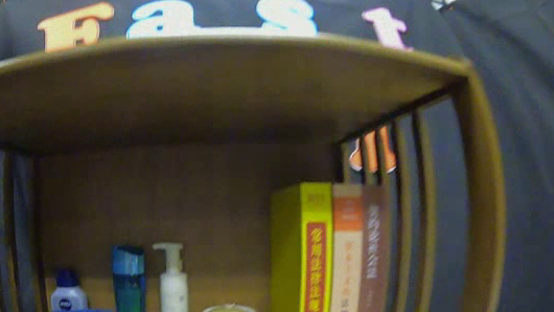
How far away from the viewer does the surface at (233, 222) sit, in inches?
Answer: 23.1 inches.
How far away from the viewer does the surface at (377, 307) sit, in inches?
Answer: 18.0 inches.
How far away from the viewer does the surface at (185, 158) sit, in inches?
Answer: 23.5 inches.
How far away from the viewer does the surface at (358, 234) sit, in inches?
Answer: 18.3 inches.
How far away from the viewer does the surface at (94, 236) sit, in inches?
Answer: 20.9 inches.
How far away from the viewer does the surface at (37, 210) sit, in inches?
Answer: 20.3 inches.
